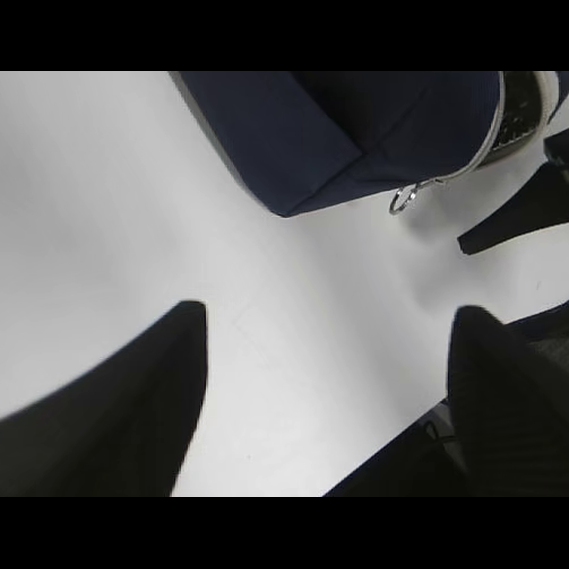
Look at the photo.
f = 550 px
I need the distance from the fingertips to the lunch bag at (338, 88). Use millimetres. 153 mm
